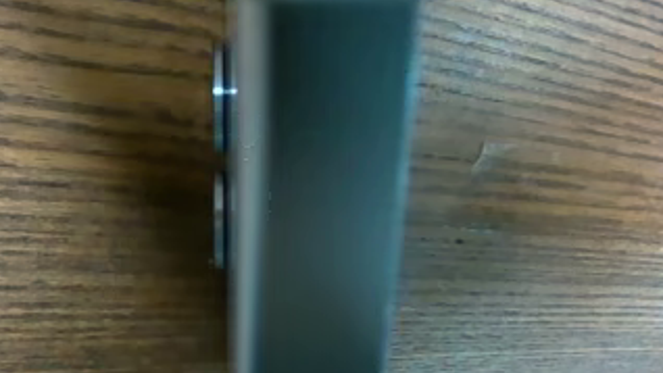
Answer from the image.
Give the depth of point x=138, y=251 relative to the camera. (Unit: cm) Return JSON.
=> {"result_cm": 10.0}
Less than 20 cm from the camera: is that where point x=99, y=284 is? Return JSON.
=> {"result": true}
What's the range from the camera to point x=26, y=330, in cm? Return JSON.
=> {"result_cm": 9.4}
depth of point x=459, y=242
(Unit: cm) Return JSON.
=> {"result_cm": 13.6}
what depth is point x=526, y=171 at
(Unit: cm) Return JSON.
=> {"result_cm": 13.9}
